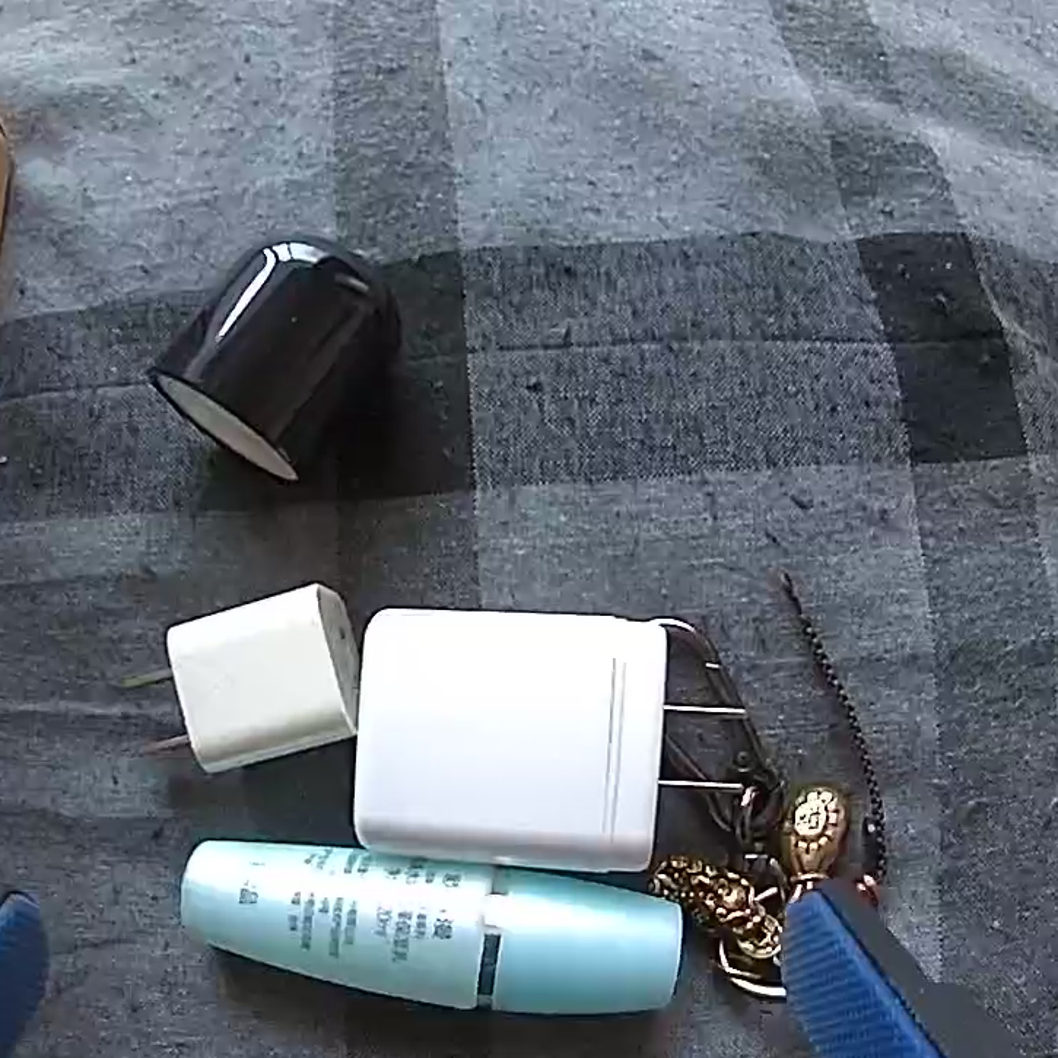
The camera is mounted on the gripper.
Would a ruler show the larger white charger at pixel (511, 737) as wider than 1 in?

yes

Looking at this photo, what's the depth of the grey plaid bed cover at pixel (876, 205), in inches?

That's 6.6 in.

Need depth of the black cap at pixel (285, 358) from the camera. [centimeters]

About 15.3 cm from the camera.

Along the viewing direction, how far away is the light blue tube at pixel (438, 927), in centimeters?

Roughly 14.0 cm.

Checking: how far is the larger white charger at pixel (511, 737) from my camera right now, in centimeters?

Maybe 14.3 cm.

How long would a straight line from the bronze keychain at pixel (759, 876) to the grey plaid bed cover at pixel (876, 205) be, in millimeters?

About 147 mm apart.

